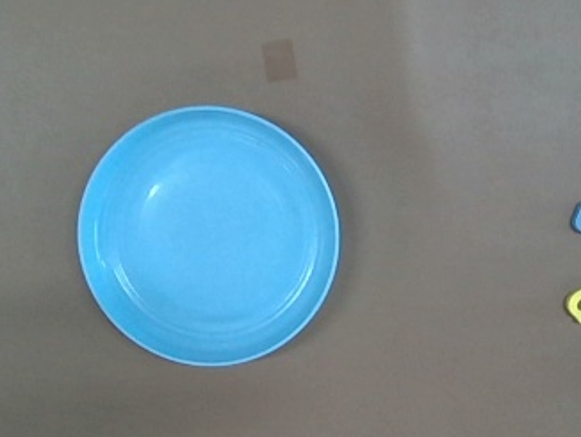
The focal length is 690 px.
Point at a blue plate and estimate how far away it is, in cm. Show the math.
Position in the image: (207, 232)
Endpoints: (77, 237), (339, 237)
Size in pixels = 339 − 77 = 262 px
Actual size ≈ 19.8 cm
Distance = focal length × actual size ÷ size in pixels = 690 × 19.8 ÷ 262 = 52.1 cm
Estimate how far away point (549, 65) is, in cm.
53.9
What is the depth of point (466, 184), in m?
0.55
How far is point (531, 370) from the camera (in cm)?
57.1
